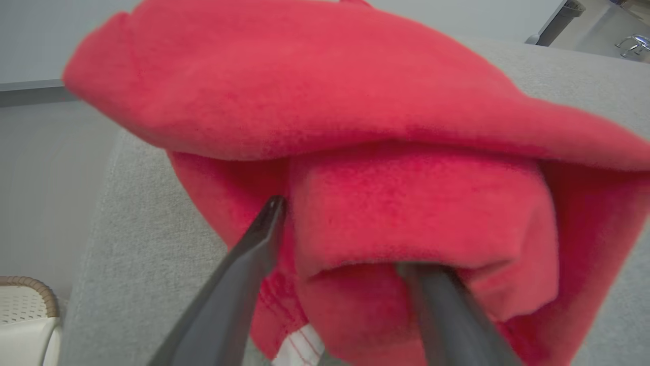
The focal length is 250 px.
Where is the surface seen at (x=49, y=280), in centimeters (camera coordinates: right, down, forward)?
(-49.4, 17.5, 41.8)

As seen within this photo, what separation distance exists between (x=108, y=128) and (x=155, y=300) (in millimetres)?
694

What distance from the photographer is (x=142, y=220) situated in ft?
0.558

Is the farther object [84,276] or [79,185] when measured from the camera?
[79,185]

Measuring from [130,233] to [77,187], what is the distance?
1.789 feet

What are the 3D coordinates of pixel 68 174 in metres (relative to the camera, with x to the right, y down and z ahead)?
(-0.579, -0.020, 0.537)

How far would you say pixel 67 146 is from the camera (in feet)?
1.885

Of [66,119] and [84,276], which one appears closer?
[84,276]

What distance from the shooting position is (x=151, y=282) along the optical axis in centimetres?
14.7

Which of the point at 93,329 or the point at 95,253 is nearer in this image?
the point at 93,329

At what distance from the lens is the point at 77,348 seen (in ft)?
0.437

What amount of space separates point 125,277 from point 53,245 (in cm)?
50.6

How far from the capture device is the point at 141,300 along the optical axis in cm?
14.2

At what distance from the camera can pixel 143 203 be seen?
6.97 inches

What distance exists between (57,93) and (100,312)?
78.3 cm

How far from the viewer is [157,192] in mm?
181

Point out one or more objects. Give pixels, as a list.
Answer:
- red clothing (355,126)

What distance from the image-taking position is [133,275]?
150 millimetres
